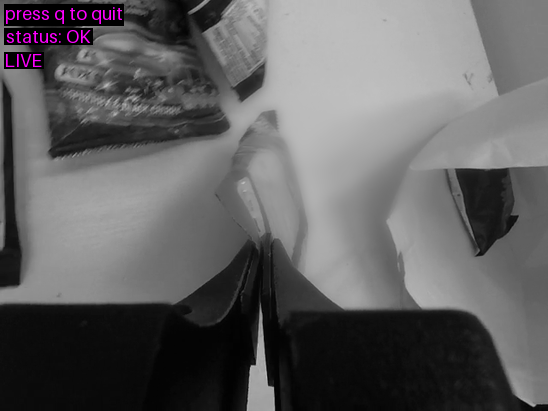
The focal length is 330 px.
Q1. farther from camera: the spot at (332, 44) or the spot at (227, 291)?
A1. The spot at (332, 44) sits farther back.

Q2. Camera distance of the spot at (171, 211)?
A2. Roughly 0.259 m.

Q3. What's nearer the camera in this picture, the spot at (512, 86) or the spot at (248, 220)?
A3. Going with the spot at (248, 220).

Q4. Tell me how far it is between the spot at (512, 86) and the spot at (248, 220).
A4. Just about 0.704 m.

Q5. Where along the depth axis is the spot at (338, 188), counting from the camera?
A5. Looks like 0.354 m.

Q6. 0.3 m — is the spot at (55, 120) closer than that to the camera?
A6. yes

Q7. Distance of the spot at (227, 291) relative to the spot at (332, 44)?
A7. 0.385 m

